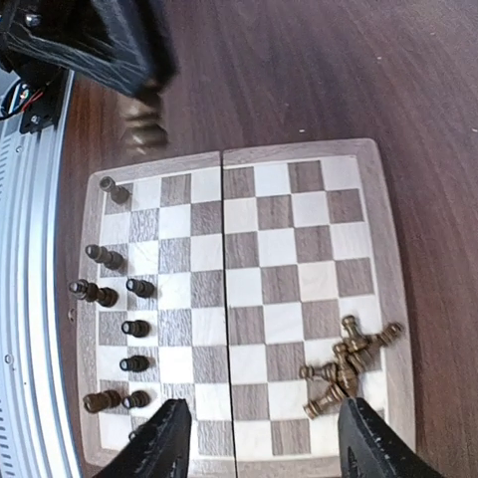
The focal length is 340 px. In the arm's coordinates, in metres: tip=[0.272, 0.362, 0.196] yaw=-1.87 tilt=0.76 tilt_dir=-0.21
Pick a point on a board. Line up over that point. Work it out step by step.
Board: pixel (261, 244)
Spot straight below the gripper: (282, 377)
Offset right in the image ≈ -0.014 m
Offset up in the image ≈ 0.107 m
Image right, in the arm's axes = (cos(yaw), sin(yaw)) = (cos(-1.87), sin(-1.87)) = (-0.295, -0.956)
Image up, in the arm's axes = (-sin(yaw), cos(yaw)) = (0.956, -0.295)
Move = offset right * image right + offset up * image up = -0.014 * (-0.295, -0.956) + 0.107 * (0.956, -0.295) = (0.106, -0.018) m
Goal = tip + move = (0.272, 0.362) + (0.106, -0.018) = (0.378, 0.344) m
Distance to move = sqrt(0.106^2 + (-0.018)^2) = 0.108 m
Lined up already (within 0.02 m)? 0.108 >= 0.02, so no
